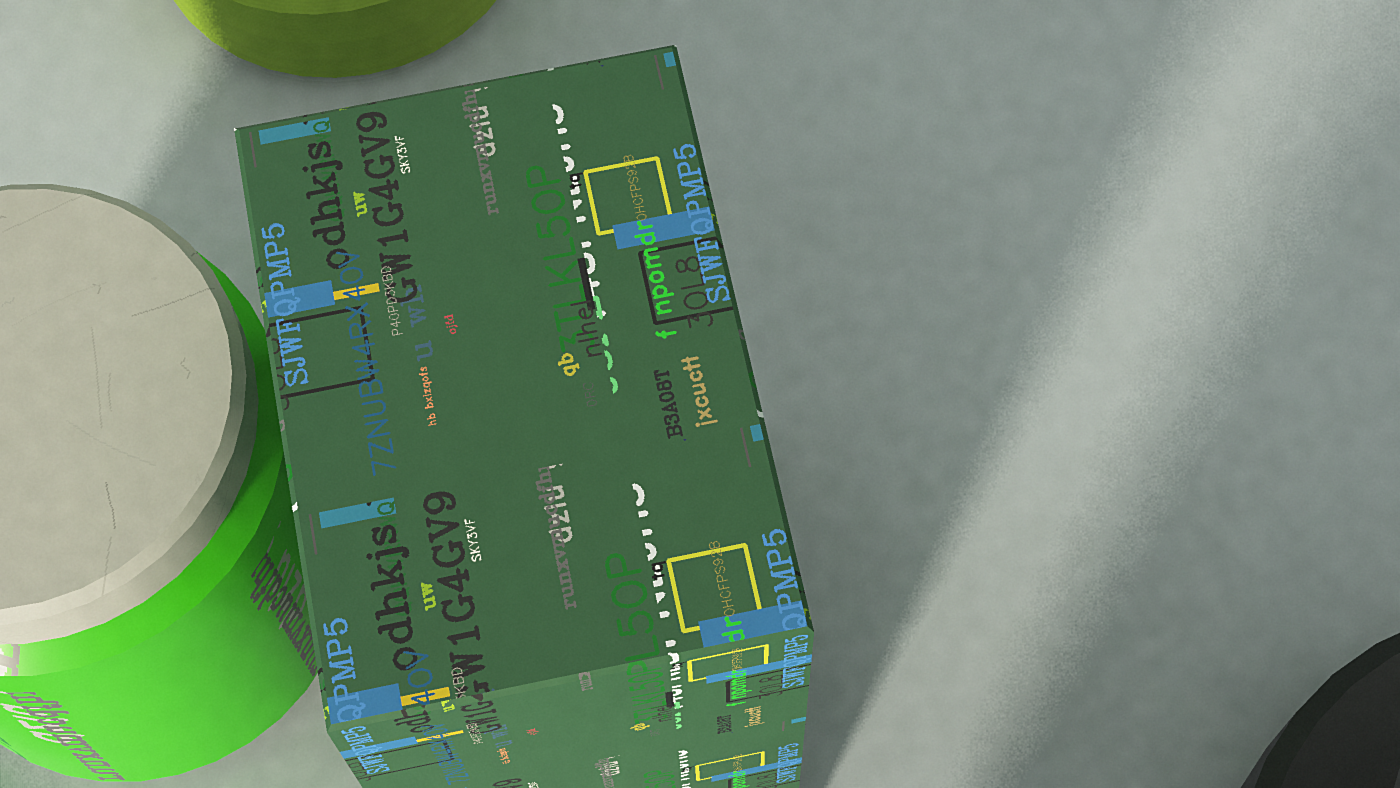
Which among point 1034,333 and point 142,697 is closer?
point 142,697

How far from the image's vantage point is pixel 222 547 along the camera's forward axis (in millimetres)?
410

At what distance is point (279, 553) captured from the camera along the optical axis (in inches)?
16.98

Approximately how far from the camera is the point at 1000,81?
53.9 cm

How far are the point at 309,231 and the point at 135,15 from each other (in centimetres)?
21.4

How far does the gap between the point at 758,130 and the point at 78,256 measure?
17.5cm

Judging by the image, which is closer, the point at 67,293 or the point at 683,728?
the point at 683,728

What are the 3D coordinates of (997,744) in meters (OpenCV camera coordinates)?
(0.059, 0.070, 0.483)

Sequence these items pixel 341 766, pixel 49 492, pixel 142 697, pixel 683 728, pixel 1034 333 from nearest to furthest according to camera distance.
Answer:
1. pixel 683 728
2. pixel 49 492
3. pixel 142 697
4. pixel 341 766
5. pixel 1034 333

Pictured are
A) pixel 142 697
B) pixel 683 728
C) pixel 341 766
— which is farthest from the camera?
pixel 341 766

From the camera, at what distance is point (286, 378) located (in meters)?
0.35

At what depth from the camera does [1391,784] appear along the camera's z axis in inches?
17.47

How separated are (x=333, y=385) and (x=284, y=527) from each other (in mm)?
88

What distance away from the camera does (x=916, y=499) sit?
503 millimetres

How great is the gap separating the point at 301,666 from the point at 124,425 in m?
0.09

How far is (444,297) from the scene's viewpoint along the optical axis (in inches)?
13.87

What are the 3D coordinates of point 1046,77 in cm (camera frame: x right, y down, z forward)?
(7.7, -7.0, 54.0)

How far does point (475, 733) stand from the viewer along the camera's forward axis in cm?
34.5

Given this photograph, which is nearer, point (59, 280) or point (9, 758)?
point (59, 280)

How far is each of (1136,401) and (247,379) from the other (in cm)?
19.7

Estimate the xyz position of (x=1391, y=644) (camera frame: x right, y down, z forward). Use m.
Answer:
(0.130, 0.047, 0.456)

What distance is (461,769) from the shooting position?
14.26 inches

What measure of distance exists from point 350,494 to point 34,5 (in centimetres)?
25.4
